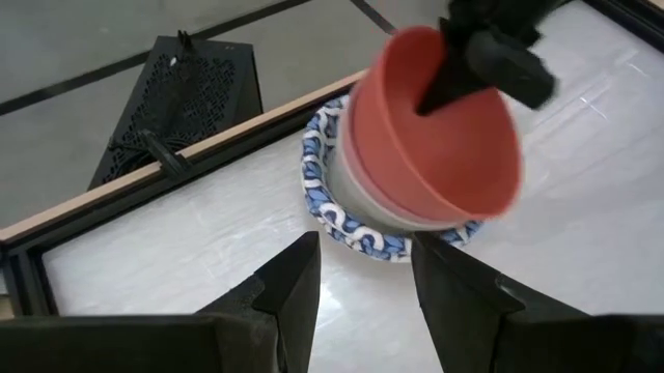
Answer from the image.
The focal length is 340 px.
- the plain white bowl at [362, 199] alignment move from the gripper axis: right by 1.1 cm; down by 4.6 cm
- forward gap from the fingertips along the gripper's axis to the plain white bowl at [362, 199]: 15.7 cm
